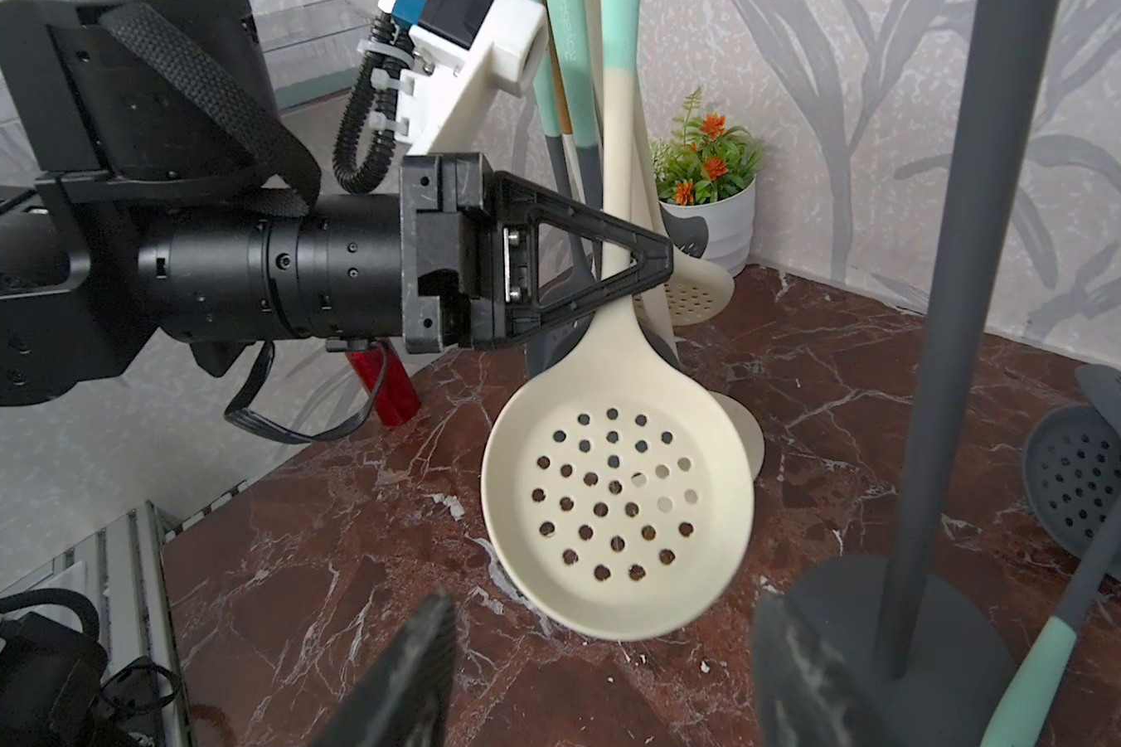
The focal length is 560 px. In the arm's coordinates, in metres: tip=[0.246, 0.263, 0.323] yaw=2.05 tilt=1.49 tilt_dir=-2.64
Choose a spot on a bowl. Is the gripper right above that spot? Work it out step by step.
Bowl: at (618, 504)
Where the gripper would land: below the image
Gap right in the image ≈ -0.012 m
Gap up in the image ≈ 0.090 m
Image right, in the arm's axes = (cos(yaw), sin(yaw)) = (cos(2.05), sin(2.05)) = (-0.461, 0.887)
Image up, in the arm's axes = (-sin(yaw), cos(yaw)) = (-0.887, -0.461)
Move = gap right × image right + gap up × image up = -0.012 × (-0.461, 0.887) + 0.090 × (-0.887, -0.461) = (-0.074, -0.052) m
Target = tip + move = (0.246, 0.263) + (-0.074, -0.052) = (0.172, 0.211) m
Length of the move = √((-0.074)² + (-0.052)²) = 0.090 m
Lined up (within 0.02 m)? 0.090 ≥ 0.02, so no
